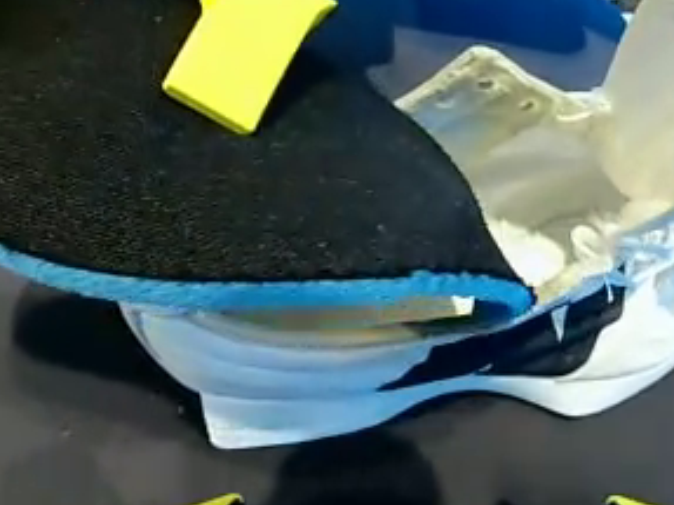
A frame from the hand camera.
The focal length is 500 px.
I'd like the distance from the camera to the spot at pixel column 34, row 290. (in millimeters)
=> Maybe 243 millimeters.
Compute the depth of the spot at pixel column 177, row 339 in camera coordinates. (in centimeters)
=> 13.7 centimeters.
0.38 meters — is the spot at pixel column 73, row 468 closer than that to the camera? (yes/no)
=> Yes
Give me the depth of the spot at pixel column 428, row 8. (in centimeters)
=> It's about 37.9 centimeters away.
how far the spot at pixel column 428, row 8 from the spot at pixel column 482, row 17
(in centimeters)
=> About 4.6 centimeters.
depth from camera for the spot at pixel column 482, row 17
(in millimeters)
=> The camera is 373 millimeters from the spot at pixel column 482, row 17.
